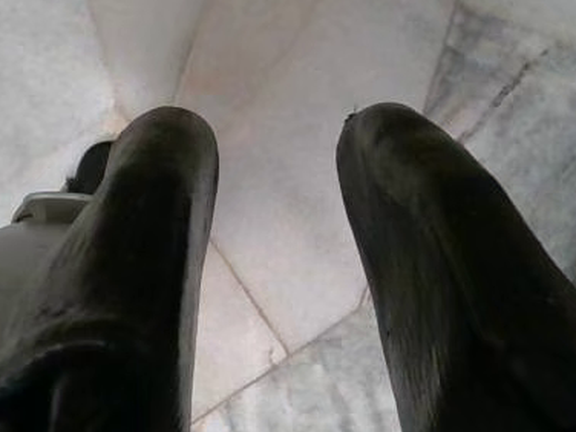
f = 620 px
[request] The spot at pixel (212, 164) closer than 20 cm to the lens?
[reply] yes
[request] How far away from the viewer does the spot at pixel (104, 68) sit?
[reply] That's 58.1 cm.
[request] Can you tell if the spot at pixel (293, 339) is more than 100 cm away from the camera?
[reply] no
[request] Can you tell how far the spot at pixel (319, 273) is from the camera?
[reply] That's 65.5 cm.
[request] Depth reading at the spot at pixel (121, 95)?
[reply] Looks like 58.8 cm.
